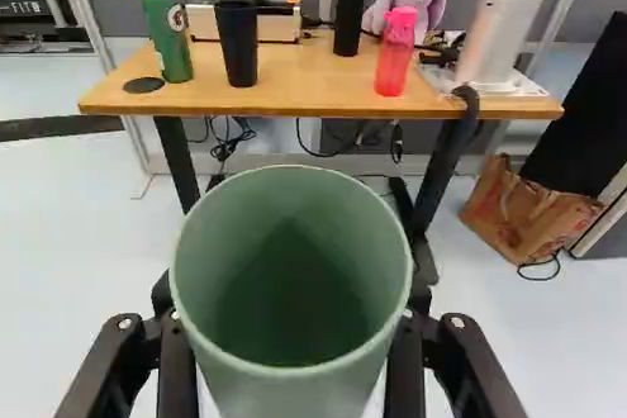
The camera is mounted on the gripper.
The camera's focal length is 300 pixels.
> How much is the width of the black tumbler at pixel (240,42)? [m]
0.08 m.
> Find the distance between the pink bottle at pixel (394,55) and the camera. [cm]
63 cm.
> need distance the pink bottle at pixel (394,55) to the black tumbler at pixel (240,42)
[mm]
331 mm.
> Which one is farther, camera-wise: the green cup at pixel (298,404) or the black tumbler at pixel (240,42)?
The black tumbler.
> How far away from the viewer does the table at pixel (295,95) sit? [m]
0.69 m.
